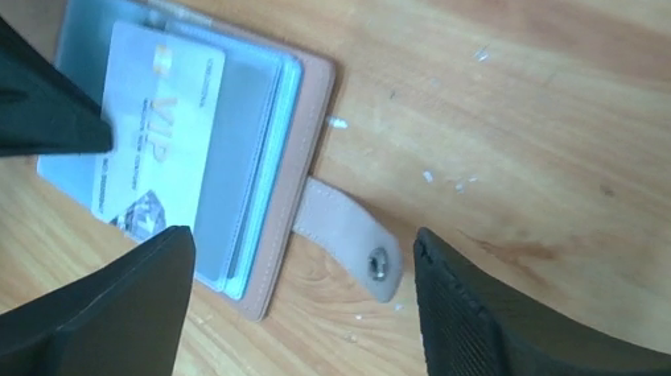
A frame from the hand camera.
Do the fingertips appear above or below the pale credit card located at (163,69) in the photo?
below
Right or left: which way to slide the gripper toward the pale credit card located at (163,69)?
left
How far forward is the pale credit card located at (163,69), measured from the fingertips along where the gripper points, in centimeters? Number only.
9.2
